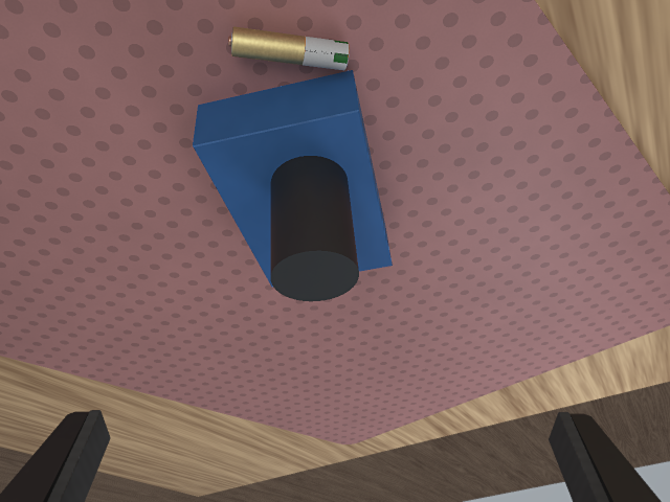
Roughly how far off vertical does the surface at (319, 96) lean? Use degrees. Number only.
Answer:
0
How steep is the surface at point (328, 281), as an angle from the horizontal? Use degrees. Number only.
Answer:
0
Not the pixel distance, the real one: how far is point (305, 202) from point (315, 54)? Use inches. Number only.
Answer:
2.2
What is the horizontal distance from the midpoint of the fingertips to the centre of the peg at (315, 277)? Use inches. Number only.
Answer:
2.0
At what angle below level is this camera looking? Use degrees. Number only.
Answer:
37
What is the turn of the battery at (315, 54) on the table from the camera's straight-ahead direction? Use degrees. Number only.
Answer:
76
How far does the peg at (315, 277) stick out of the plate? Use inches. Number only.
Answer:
1.9
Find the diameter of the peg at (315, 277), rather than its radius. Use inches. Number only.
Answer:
1.3
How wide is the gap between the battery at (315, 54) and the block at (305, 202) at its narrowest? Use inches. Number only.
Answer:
0.2
